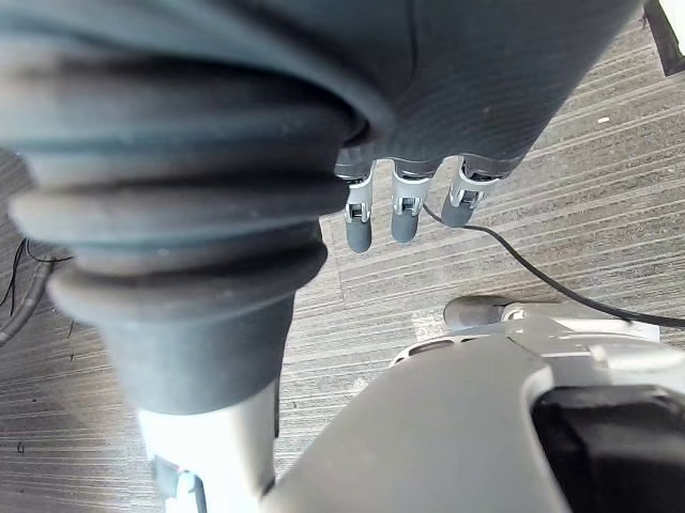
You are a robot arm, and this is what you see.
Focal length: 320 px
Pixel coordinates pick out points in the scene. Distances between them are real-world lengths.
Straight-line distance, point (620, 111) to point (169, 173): 74.4 centimetres.
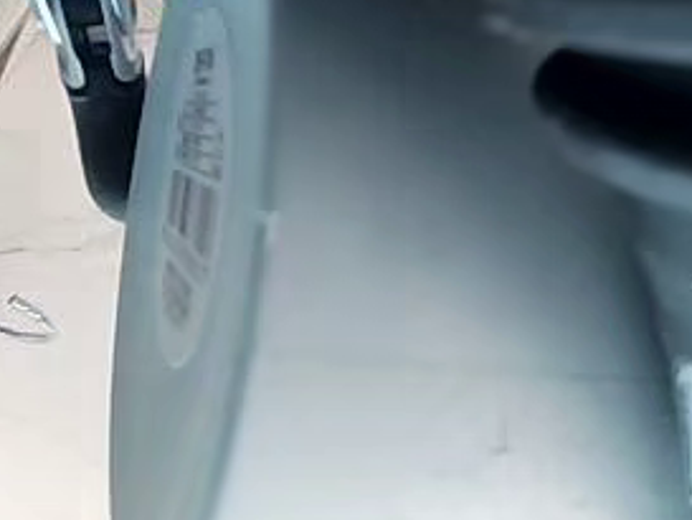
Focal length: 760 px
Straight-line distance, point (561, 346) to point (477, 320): 1.0 centimetres.
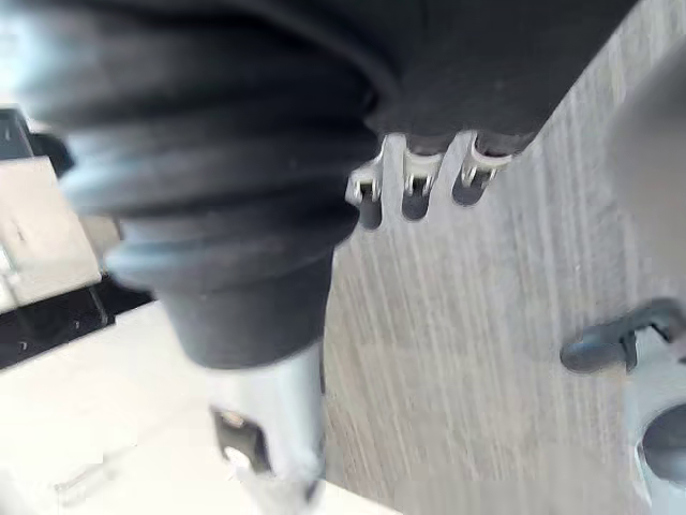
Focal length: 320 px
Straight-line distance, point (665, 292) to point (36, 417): 140.1 centimetres.
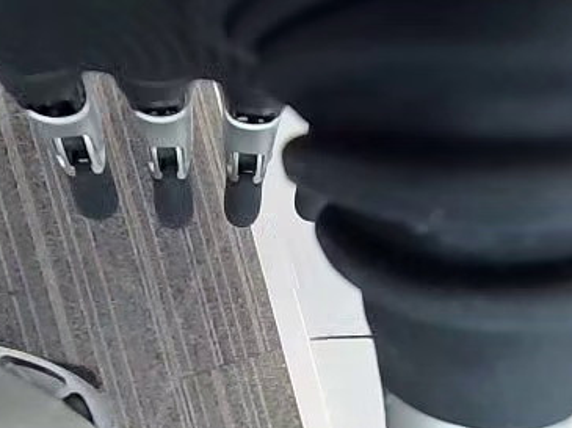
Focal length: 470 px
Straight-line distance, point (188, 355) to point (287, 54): 58.3 centimetres.
